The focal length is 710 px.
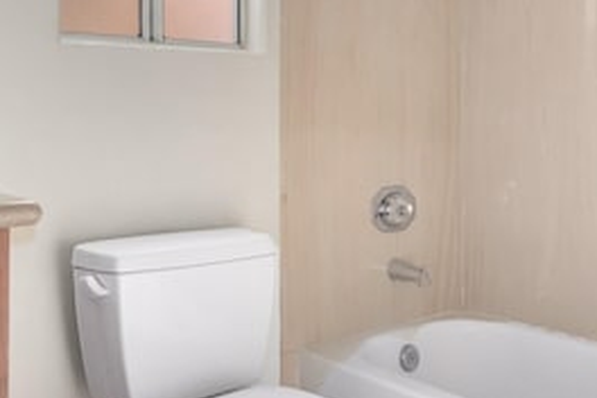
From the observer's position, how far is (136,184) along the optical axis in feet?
5.82

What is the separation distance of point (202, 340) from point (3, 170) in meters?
0.59

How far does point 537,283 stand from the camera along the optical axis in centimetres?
241

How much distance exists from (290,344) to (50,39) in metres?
1.10

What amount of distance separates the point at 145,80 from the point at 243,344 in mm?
701

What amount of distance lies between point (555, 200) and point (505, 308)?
0.43m

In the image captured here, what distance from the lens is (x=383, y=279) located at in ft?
7.69

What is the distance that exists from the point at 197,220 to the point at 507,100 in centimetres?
119

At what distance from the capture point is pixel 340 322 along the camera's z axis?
2.24 m

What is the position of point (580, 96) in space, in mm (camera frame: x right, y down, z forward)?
(874, -328, 2252)

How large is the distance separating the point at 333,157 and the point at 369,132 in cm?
18

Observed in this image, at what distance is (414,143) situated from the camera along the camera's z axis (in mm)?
2435

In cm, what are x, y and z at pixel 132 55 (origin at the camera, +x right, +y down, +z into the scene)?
(-42, -37, 174)

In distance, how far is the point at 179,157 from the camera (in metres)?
1.86

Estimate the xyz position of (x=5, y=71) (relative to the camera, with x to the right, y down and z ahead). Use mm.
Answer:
(-668, -291, 1545)

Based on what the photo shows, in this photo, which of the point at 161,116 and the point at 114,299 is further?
the point at 161,116

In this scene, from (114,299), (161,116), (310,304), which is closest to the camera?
(114,299)

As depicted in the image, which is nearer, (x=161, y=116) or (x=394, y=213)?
(x=161, y=116)

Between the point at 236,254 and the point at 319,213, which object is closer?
the point at 236,254

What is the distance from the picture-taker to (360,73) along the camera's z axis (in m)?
2.25

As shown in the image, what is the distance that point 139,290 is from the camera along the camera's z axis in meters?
1.51

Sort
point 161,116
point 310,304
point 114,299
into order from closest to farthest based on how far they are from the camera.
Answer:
point 114,299, point 161,116, point 310,304

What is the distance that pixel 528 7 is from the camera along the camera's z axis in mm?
2354
